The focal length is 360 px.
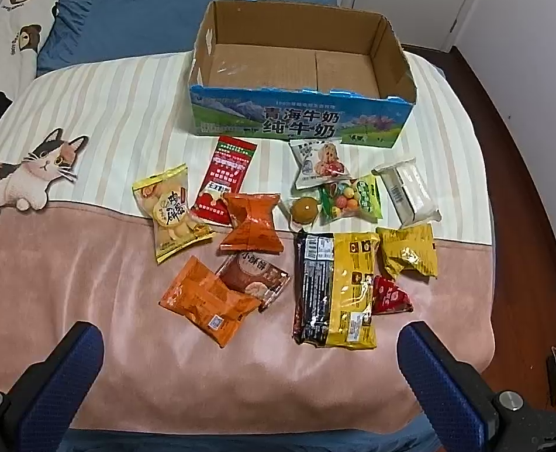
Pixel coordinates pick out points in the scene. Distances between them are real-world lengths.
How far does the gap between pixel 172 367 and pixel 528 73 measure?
2349 mm

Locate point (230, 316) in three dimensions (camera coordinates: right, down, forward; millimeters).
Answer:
(-52, 100, 385)

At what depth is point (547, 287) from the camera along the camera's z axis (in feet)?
4.382

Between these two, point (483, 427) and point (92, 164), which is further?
point (92, 164)

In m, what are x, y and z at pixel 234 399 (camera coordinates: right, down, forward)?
(-0.044, 0.189, 0.357)

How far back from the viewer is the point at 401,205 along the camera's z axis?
0.449 meters

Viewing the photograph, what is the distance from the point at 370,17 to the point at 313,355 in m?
0.476

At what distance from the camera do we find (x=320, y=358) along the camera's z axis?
380 millimetres

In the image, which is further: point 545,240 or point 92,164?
point 545,240

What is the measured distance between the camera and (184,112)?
46.7 cm

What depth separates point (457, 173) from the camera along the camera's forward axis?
0.476m

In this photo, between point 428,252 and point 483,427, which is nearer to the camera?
point 483,427

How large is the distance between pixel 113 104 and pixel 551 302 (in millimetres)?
1831

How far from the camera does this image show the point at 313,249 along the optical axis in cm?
41.8

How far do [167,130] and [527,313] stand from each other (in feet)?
5.184

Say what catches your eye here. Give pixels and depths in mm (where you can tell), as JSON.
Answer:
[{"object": "matt corrugated cardboard box", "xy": [299, 114]}, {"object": "plush pink blanket", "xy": [59, 290], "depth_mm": 357}]

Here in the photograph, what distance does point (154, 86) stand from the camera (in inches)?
18.56

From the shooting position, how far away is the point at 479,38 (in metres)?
1.954
